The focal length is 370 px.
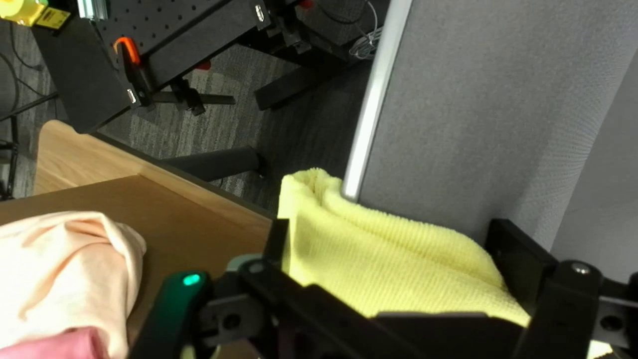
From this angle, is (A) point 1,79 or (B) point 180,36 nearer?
(B) point 180,36

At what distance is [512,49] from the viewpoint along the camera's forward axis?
13.2 cm

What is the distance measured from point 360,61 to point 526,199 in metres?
1.116

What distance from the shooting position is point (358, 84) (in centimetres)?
122.6

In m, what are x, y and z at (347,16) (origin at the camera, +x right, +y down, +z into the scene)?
(0.079, -0.490, 1.081)

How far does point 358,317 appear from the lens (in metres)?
0.086

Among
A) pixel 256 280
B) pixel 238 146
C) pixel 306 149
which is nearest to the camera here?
pixel 256 280

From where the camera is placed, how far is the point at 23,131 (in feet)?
6.081

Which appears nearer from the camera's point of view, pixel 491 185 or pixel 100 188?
pixel 491 185

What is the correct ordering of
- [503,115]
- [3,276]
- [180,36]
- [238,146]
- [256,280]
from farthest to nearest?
[238,146] → [180,36] → [3,276] → [503,115] → [256,280]

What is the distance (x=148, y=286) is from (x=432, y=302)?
351 millimetres

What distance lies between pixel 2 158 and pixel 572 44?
2.459m

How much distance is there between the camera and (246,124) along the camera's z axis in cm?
139.1

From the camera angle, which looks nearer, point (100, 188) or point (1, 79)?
point (100, 188)

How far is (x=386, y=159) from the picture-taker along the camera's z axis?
0.148 m

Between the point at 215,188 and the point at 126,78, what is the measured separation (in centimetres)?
21.5

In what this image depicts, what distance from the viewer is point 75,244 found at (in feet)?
1.150

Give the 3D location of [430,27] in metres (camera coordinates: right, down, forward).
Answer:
(0.040, -0.057, 0.134)

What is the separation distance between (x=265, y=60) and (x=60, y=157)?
2.585ft

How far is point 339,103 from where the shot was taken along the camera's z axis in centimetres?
125.8

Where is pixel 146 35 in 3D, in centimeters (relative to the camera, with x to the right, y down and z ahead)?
(-24.6, -20.7, 51.8)

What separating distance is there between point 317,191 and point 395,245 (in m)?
0.053

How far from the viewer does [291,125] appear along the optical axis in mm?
1331
